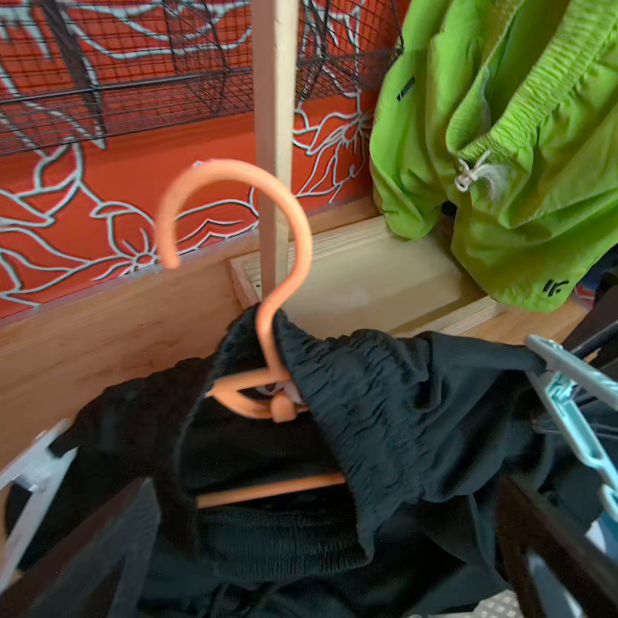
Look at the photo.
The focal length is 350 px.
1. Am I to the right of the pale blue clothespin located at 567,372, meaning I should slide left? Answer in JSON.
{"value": false}
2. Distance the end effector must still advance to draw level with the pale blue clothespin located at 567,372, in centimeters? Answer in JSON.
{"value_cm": 7.0}
